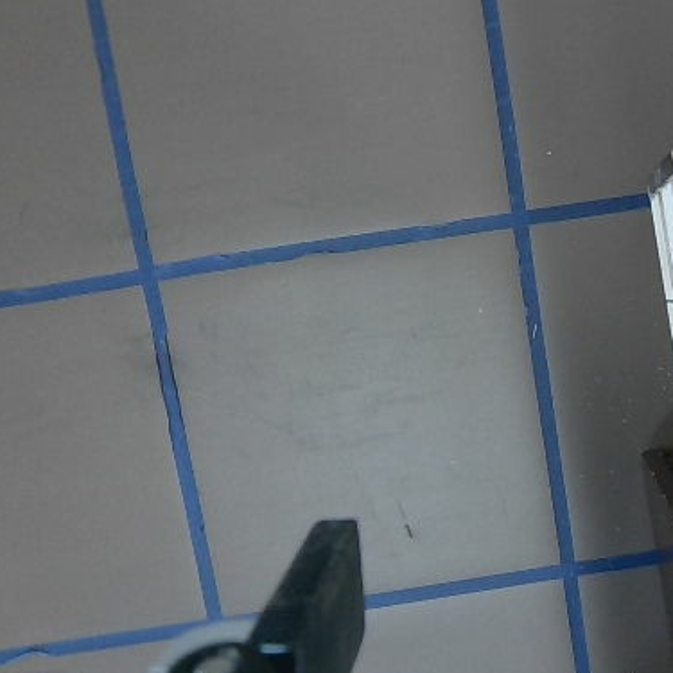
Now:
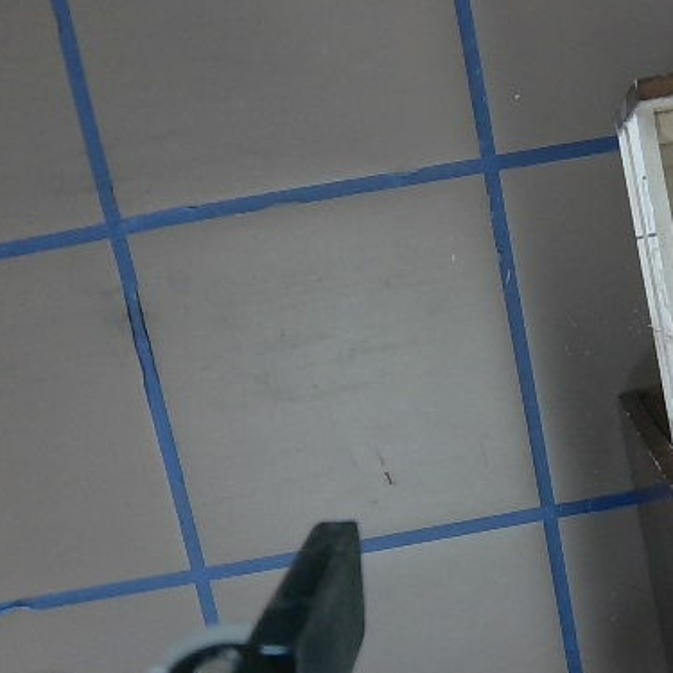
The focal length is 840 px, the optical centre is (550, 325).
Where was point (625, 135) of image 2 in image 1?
[658, 200]
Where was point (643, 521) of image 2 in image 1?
[664, 582]
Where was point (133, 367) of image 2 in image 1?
[159, 412]
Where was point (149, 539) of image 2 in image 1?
[167, 585]
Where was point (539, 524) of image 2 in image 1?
[558, 582]
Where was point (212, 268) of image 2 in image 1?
[241, 316]
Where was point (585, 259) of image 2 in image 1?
[612, 315]
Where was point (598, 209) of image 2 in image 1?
[626, 266]
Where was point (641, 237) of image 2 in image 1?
[672, 302]
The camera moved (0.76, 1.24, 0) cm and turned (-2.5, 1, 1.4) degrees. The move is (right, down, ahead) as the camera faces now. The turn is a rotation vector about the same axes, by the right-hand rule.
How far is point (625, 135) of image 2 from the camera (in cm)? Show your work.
Match in image 1: (658, 200)
Lens distortion: small
Without the rotation = (658, 200) rotated by (2.5, -1, -1.4) degrees = (640, 160)
Shift in y = 160 - 135 = 25 px
Pixels from centre = 160 - 325 = -165 px
Depth = (focal length * move down - pixels from centre * move ahead) / shift = (840 * 1.24 - (-165) * 0) / 25 = (1041.6 - 0) / 25 = 1041.6 / 25 = 41.7 cm
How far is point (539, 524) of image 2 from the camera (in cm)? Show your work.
Match in image 1: (558, 582)
Lens distortion: small
Without the rotation = (558, 582) rotated by (2.5, -1, -1.4) degrees = (549, 542)
Shift in y = 542 - 524 = 18 px
Pixels from centre = 542 - 325 = 217 px
Depth = (focal length * move down - pixels from centre * move ahead) / shift = (840 * 1.24 - 217 * 0) / 18 = (1041.6 - 0) / 18 = 1041.6 / 18 = 57.9 cm
